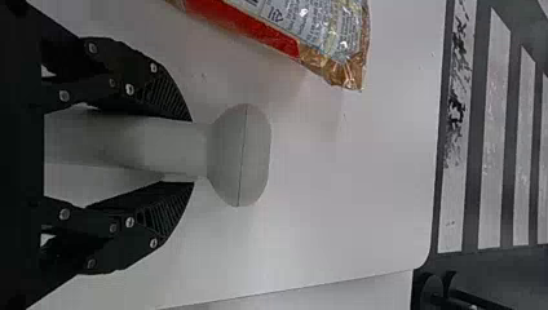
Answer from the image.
Camera-to-point (248,20) range in centimetres? Tell me briefly.
Answer:
Around 19.1 cm.
Checking: how far is point (185,47) from point (412,57) in centimetres? Answer in a sentence.
Answer:
That's roughly 32.1 cm.
Which is further into the scene, point (493,252) or point (185,47)? Tell me briefly.
Answer:
Probably point (493,252).
i need the depth for point (316,48)
Answer in centimetres. Tell me briefly.
Answer:
About 21.1 cm.
Is point (412,57) located more distant from the camera compared to point (467,113)? (Y/N)
Answer:
N.
What distance is point (392,92) from the camera at in centimetres? Tell me briefly.
Answer:
Around 36.3 cm.
